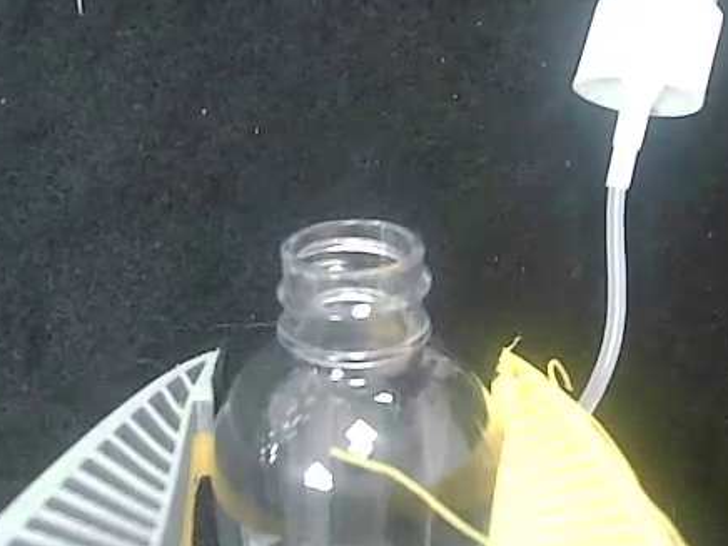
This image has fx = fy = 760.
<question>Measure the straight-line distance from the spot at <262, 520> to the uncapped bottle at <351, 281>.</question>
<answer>about 3.6 cm</answer>
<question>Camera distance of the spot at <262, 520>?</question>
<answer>about 10.8 cm</answer>
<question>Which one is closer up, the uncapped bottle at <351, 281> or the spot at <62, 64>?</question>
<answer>the uncapped bottle at <351, 281></answer>
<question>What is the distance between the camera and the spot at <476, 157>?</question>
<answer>about 15.7 cm</answer>
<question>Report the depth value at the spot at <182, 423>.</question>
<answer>about 10.9 cm</answer>
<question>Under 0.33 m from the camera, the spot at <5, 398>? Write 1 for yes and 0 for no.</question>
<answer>1</answer>
